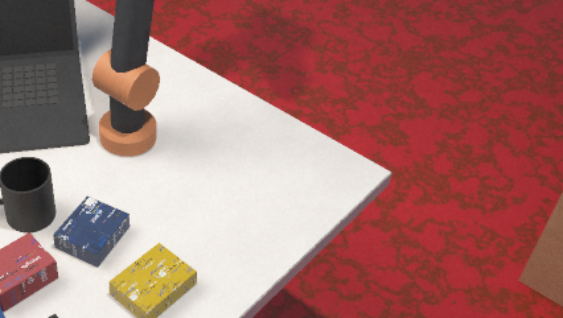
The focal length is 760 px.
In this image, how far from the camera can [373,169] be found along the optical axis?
121.7cm

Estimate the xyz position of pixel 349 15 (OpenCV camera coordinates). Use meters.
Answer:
(0.231, -0.496, 2.660)

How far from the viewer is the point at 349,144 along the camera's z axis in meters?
2.171

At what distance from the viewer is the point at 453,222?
1999 millimetres

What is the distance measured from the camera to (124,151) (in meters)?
1.163

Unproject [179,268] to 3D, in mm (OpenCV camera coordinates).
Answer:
(-134, 143, 998)

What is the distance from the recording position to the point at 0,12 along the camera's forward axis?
1.270 metres

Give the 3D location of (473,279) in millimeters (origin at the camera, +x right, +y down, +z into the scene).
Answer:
(441, 278, 1873)

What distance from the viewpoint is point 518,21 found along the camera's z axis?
272.6cm

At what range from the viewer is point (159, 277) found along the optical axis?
38.71 inches

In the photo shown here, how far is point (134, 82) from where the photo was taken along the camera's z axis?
42.49 inches

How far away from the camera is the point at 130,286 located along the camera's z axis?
0.967 metres
